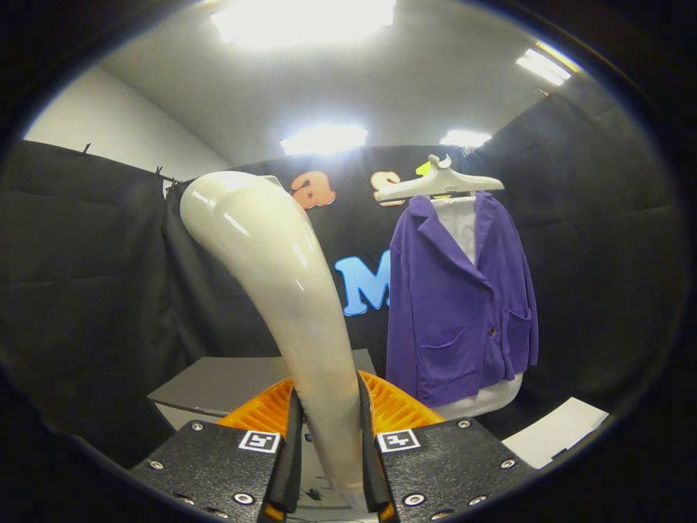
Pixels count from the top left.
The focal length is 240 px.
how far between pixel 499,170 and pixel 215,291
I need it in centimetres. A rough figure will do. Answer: 124 cm
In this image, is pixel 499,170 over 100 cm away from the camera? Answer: No
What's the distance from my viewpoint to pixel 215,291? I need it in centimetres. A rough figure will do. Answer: 91 cm
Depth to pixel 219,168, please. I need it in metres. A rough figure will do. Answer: 2.16 m
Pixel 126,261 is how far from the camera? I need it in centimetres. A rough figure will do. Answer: 71 cm
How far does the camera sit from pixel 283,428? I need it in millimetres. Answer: 70 mm
